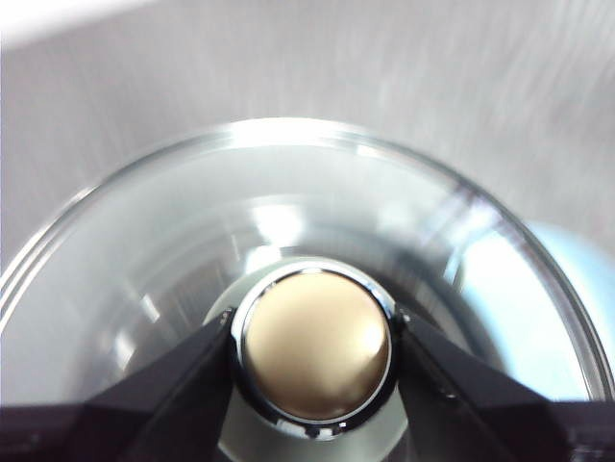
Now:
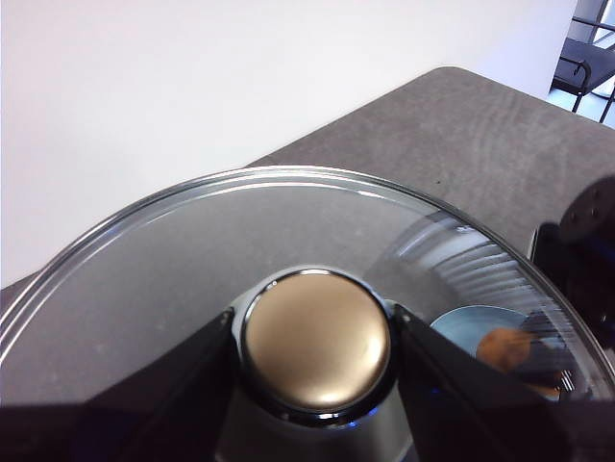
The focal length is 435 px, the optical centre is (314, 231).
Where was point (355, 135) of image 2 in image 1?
out of view
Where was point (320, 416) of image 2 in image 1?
moved
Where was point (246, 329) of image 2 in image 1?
moved
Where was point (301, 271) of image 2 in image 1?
moved
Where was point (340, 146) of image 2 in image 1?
out of view
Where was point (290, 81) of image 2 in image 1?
out of view
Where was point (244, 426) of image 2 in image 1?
moved
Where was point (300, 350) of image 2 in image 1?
moved
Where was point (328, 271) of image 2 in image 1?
moved
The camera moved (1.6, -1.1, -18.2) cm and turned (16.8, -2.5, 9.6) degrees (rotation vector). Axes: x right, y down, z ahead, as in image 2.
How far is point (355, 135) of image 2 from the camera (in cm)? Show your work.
Same point in image 1: out of view, so can't triangulate
Estimated depth ≈ 92.8 cm
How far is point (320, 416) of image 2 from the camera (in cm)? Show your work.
Same point in image 1: it moved, so can't triangulate
Estimated depth ≈ 9.8 cm
